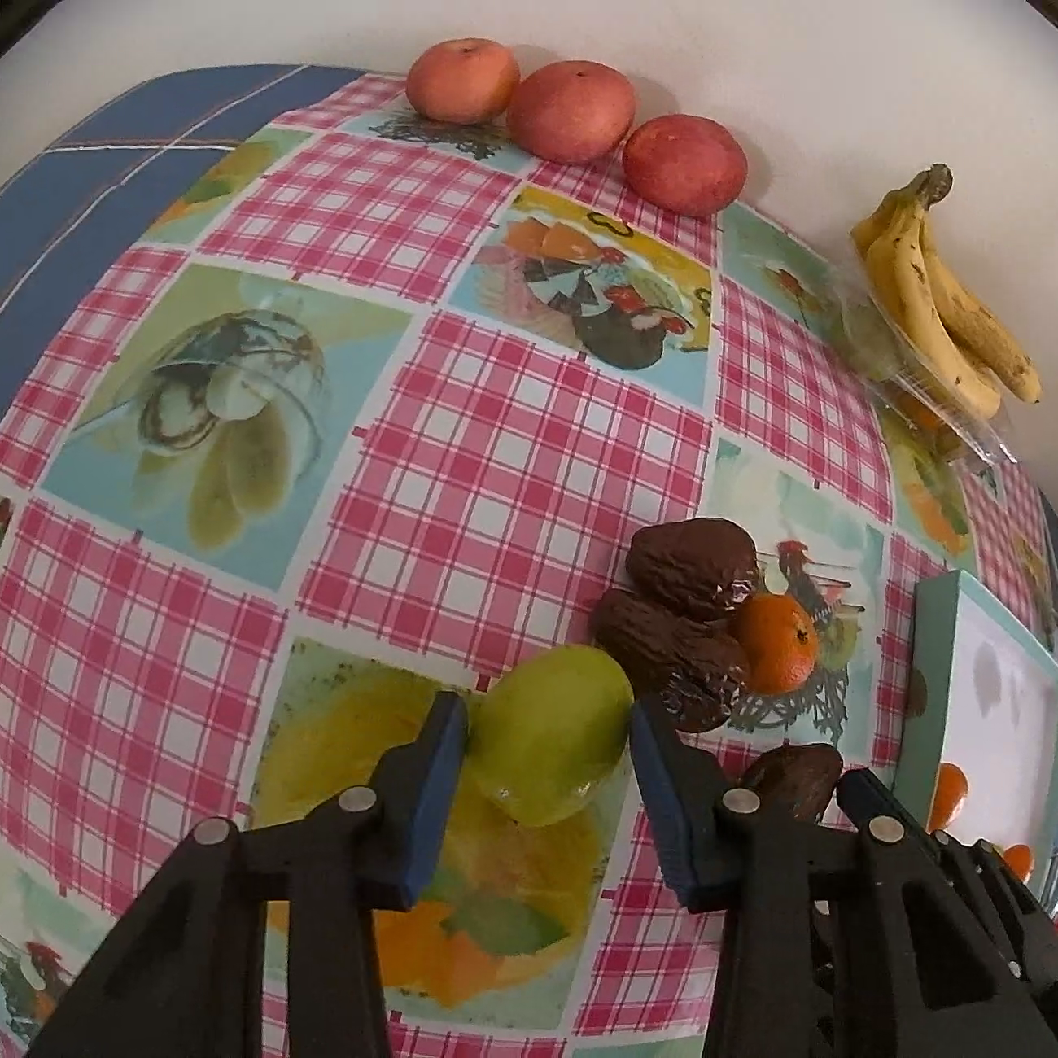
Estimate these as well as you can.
**Question:** To get the green mango sliding away from the tangerine located at (778, 643), which side of it do I hit, right or left, camera view?
Options: left | right
**Answer:** right

**Question:** With col = 1 - int(2 * x / width), which index would the tangerine located at (778, 643) get, column 0 or column 1?
Options: column 0 | column 1
**Answer:** column 0

